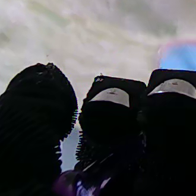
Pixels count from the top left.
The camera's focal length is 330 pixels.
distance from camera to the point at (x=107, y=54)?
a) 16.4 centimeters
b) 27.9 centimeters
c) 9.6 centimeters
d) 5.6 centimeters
b)
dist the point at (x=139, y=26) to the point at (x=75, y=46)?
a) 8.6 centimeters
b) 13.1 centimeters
a)
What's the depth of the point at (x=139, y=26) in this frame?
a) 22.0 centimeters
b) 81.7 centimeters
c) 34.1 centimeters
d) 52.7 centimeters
a)
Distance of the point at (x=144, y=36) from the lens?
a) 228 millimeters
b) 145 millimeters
a)
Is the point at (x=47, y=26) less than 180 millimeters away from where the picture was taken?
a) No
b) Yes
a)
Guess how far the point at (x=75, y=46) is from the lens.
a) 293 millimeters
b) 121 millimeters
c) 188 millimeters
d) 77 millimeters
a)
